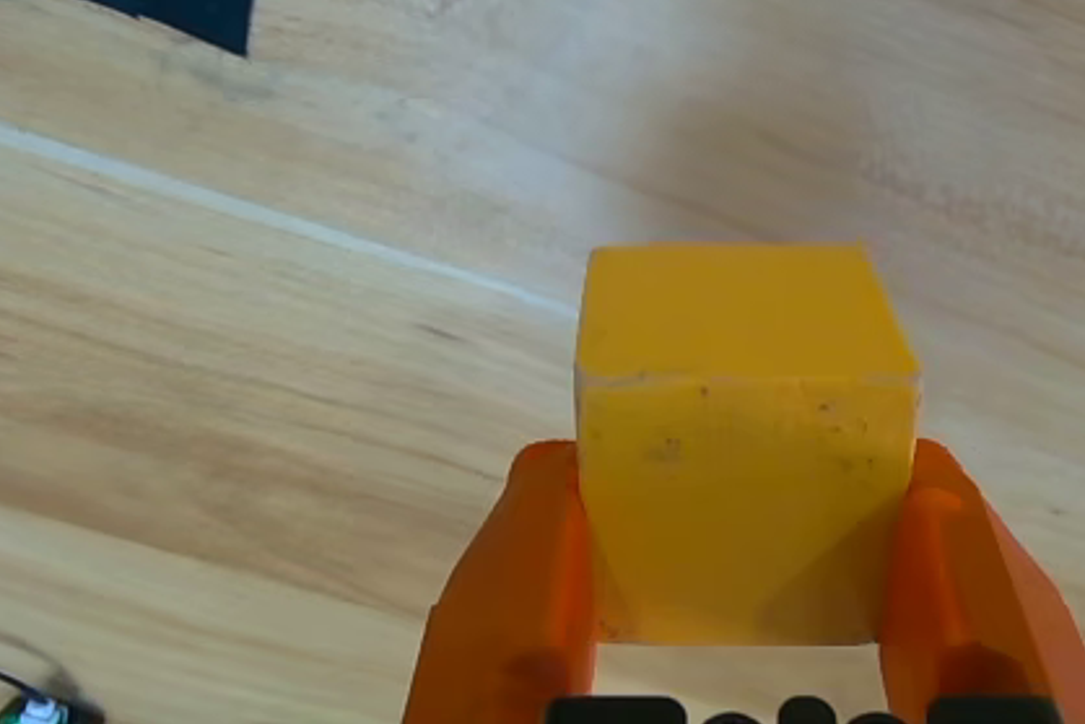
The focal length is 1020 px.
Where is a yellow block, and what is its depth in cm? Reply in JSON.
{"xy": [746, 372], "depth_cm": 12.1}
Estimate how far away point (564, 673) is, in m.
0.104
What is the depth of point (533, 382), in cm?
21.6
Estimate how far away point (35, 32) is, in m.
0.185
